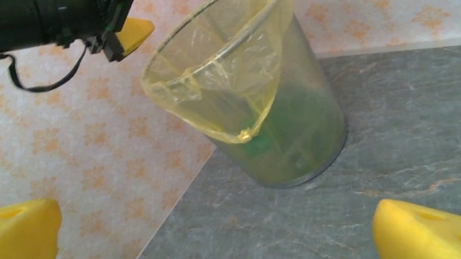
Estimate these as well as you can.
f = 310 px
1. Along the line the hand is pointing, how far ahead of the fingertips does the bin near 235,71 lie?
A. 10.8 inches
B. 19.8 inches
A
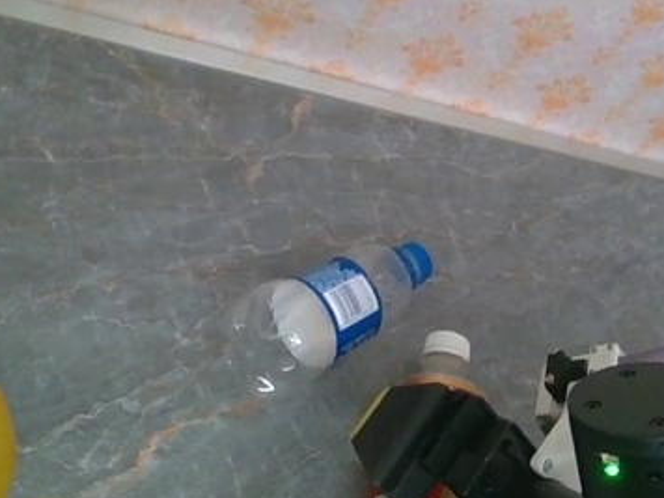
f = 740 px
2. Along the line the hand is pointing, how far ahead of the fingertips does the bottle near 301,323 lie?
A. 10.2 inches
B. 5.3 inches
A
